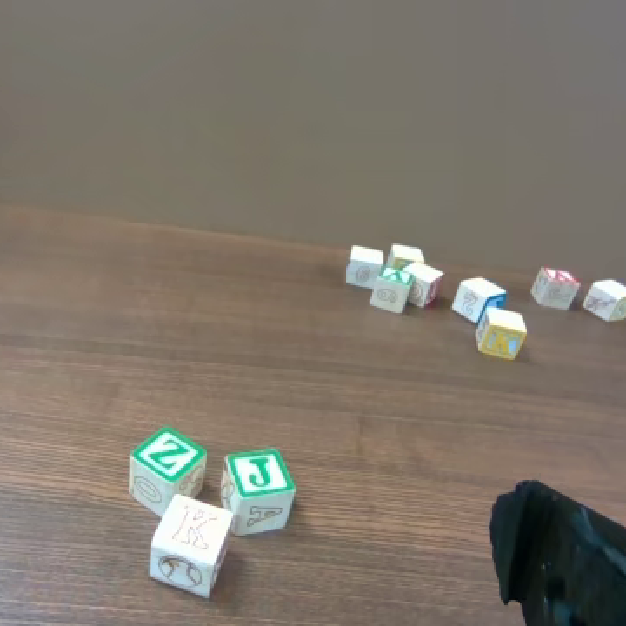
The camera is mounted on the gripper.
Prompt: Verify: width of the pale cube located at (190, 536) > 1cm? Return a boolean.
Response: true

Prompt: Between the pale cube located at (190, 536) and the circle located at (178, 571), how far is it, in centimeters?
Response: 1.7

